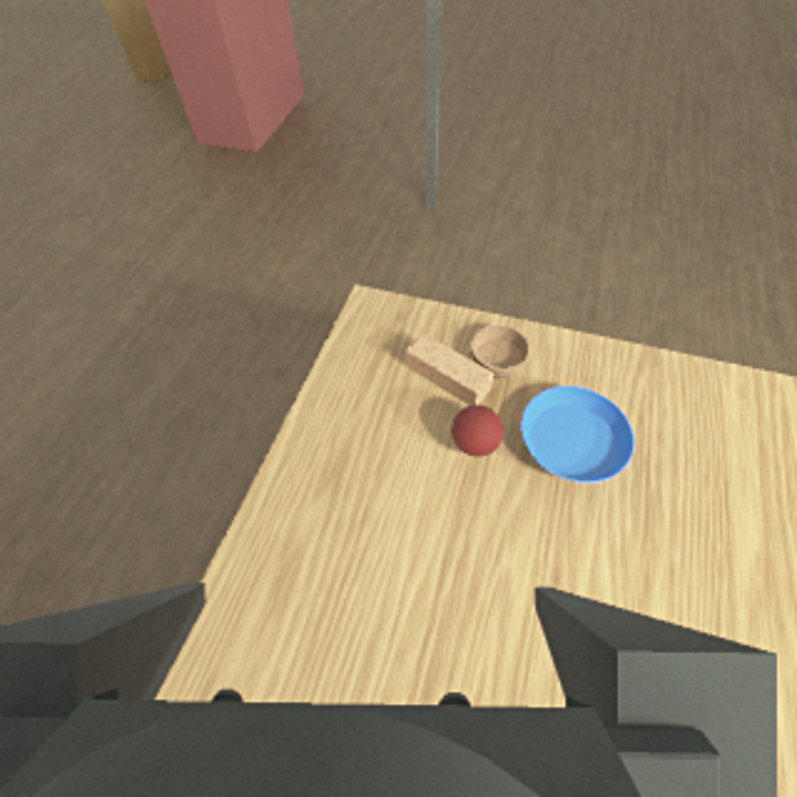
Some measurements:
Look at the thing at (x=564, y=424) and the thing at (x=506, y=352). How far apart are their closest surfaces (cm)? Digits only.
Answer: 3.2
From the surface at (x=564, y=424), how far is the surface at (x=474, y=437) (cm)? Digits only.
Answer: 9.2
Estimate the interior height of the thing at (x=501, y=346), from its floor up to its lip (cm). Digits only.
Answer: 1.6
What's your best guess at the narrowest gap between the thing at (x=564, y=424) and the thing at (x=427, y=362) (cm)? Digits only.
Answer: 3.9
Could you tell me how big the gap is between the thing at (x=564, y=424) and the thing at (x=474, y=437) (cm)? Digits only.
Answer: 1.6
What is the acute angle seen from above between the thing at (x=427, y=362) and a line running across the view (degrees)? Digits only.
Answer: 39
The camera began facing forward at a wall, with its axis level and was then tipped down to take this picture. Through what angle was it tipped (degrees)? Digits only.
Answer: 58
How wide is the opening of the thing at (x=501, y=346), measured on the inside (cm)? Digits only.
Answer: 4.9
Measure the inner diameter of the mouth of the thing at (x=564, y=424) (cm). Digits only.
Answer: 8.7
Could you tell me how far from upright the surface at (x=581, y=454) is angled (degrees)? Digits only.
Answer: 90
